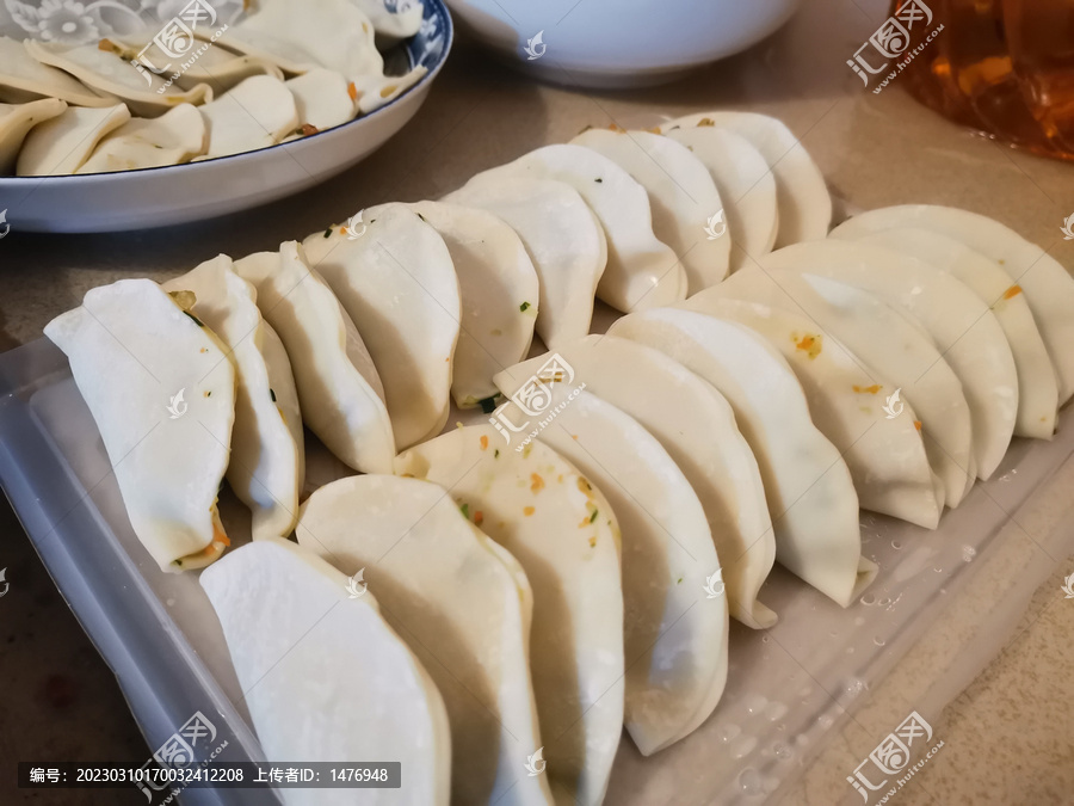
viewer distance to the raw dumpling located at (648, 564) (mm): 216
